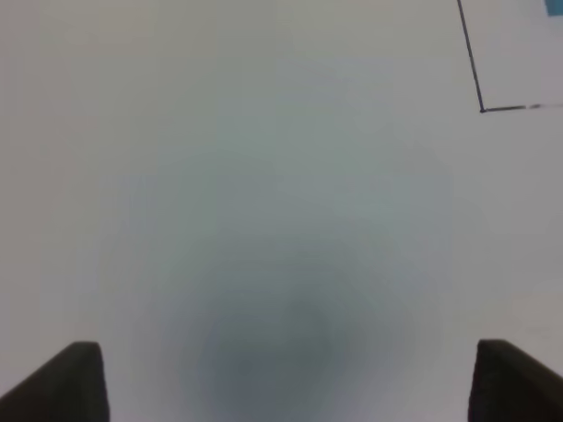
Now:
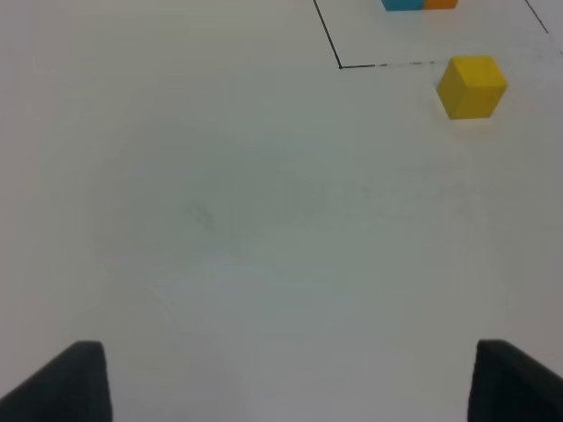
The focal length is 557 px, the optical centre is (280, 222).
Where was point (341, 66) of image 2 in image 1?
[483, 109]
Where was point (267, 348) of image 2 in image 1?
out of view
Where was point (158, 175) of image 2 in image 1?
[273, 266]
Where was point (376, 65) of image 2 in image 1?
[526, 107]
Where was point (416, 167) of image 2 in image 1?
[557, 260]
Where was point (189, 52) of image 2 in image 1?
[307, 92]
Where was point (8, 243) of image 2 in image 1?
[138, 346]
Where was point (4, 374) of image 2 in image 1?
out of view
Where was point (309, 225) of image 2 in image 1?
[427, 335]
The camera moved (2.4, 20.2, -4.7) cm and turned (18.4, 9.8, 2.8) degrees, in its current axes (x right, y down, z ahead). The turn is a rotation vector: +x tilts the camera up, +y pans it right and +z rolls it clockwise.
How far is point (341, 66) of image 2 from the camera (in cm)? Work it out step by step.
Match in image 1: (483, 109)
Lens distortion: small
With the camera's turn undone = (483, 109) rotated by (-18.4, -9.8, -2.8) degrees = (377, 284)
Parallax in y = 284 - 66 = 218 px
Pixels from centre = 284 - 222 = 62 px
Depth = (focal length · move down - pixels from centre · move ahead) / parallax = (557 · 20.2 - 62 · (-4.7)) / 218 = (11251.4 - (-291.4)) / 218 = 11542.8 / 218 = 52.9 cm
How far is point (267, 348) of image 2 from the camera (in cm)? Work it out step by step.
Match in image 1: out of view, so can't triangulate
Estimated depth ≈ 35.7 cm
